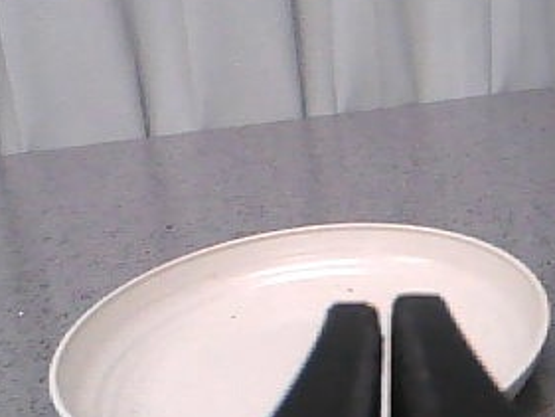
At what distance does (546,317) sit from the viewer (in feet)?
1.220

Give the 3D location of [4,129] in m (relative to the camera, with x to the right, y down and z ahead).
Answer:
(-0.216, -0.064, 0.814)

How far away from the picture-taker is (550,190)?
1.883 ft

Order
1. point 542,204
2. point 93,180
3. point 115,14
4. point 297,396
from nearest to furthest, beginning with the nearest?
point 297,396 < point 542,204 < point 93,180 < point 115,14

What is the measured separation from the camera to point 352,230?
19.20 inches

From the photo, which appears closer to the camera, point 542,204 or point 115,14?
point 542,204

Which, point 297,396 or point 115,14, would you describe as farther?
point 115,14

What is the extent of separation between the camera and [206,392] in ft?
1.313

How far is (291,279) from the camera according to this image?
0.477 meters

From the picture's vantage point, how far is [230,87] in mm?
799

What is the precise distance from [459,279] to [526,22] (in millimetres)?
401

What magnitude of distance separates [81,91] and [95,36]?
47 millimetres

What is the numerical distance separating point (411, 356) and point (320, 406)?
13 mm

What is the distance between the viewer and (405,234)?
47.4 centimetres

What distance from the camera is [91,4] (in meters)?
0.775

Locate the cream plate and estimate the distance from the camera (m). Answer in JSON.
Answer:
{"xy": [176, 348], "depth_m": 0.434}

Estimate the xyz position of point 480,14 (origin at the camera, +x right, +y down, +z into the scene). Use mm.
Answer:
(166, -158, 786)
